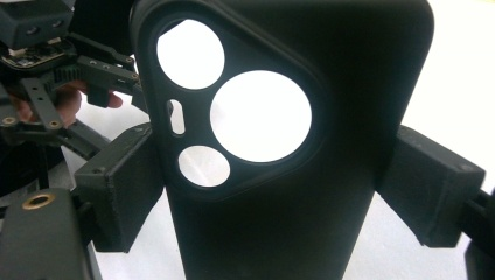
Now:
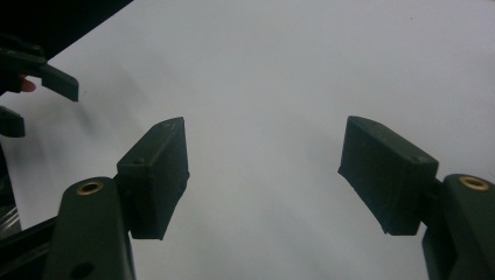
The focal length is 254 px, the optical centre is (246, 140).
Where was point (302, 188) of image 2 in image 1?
hidden
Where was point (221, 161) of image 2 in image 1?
hidden
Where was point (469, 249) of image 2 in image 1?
on the gripper
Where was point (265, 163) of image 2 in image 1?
hidden
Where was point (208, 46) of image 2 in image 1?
hidden
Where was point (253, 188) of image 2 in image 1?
hidden
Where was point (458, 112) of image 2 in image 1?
out of view
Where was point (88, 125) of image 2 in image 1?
hidden
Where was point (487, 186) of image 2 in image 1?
on the gripper
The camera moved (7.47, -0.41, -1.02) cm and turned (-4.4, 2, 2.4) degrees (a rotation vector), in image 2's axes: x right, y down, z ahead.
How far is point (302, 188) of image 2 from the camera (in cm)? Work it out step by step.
Match in image 1: hidden, so can't triangulate
Estimated depth ≈ 20.4 cm
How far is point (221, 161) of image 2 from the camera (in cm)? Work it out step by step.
Match in image 1: hidden, so can't triangulate
Estimated depth ≈ 23.9 cm
